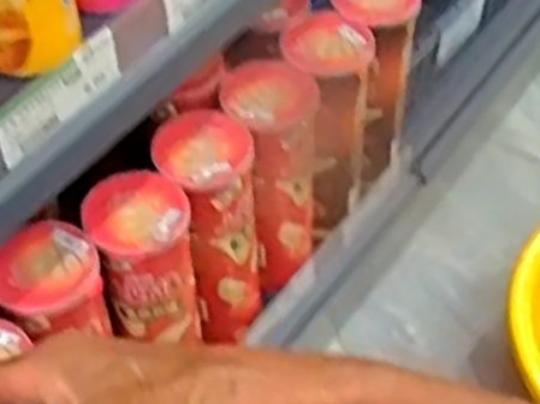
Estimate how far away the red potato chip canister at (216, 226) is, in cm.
74.4
